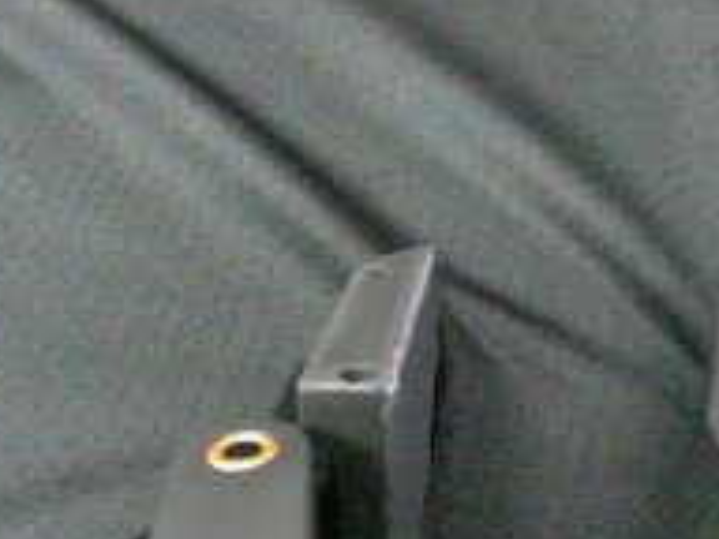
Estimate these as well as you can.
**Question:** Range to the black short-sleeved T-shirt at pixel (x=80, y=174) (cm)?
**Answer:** 17.0 centimeters

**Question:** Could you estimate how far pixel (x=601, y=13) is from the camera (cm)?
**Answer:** 18.1 centimeters

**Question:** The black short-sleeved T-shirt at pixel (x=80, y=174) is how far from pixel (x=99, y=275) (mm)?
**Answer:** 30 millimeters

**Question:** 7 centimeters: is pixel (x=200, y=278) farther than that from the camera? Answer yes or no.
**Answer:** yes

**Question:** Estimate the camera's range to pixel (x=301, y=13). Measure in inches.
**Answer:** 7.4 inches

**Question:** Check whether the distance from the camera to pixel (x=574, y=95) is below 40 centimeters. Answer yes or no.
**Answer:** yes

